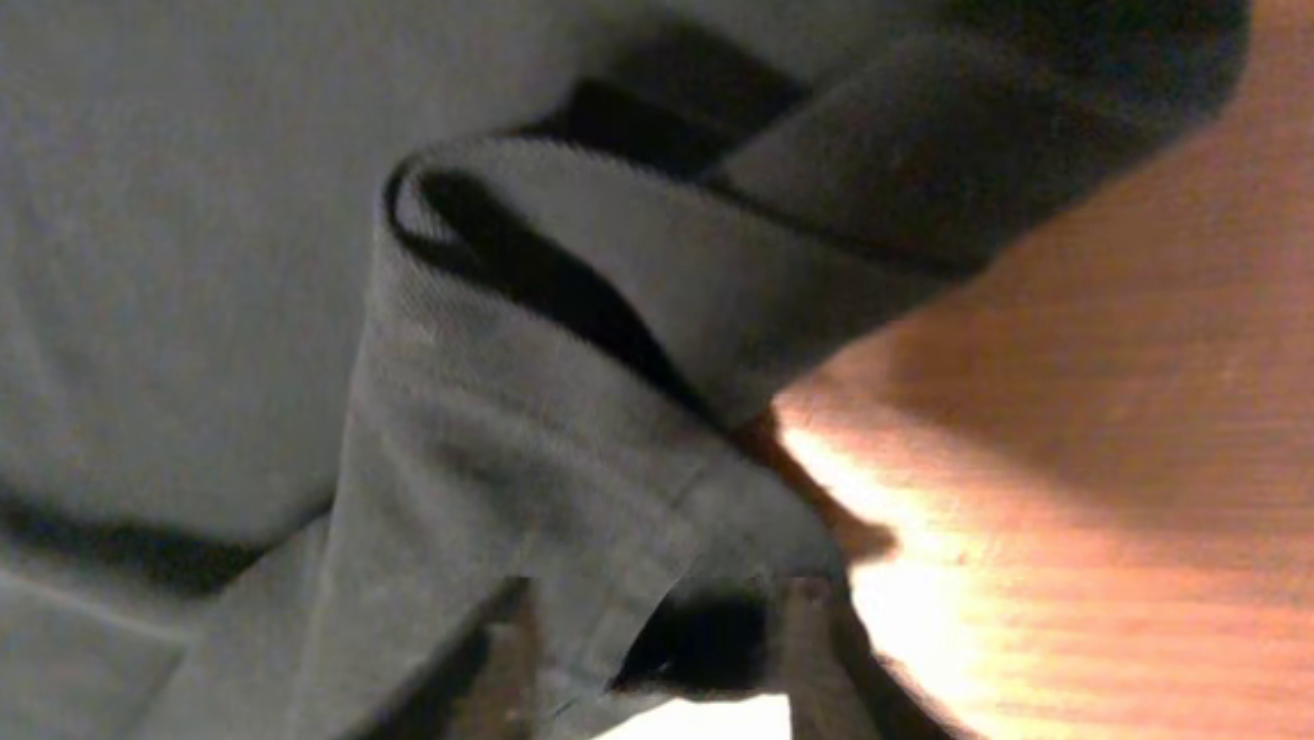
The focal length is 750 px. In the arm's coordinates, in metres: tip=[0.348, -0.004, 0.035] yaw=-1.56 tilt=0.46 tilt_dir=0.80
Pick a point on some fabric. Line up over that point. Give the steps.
Fabric: pixel (282, 436)
Where the gripper would land: (738, 530)
Gap right in the image ≈ -0.112 m
Gap up in the image ≈ 0.008 m
Image right, in the arm's axes = (cos(yaw), sin(yaw)) = (cos(-1.56), sin(-1.56)) = (0.011, -1.000)
Image up, in the arm's axes = (-sin(yaw), cos(yaw)) = (1.000, 0.011)
Move = gap right × image right + gap up × image up = -0.112 × (0.011, -1.000) + 0.008 × (1.000, 0.011) = (0.007, 0.112) m
Target = tip + move = (0.348, -0.004) + (0.007, 0.112) = (0.355, 0.108) m
Length of the move = √(0.007² + 0.112²) = 0.112 m
Already lined up (within 0.02 m)? 0.112 ≥ 0.02, so no
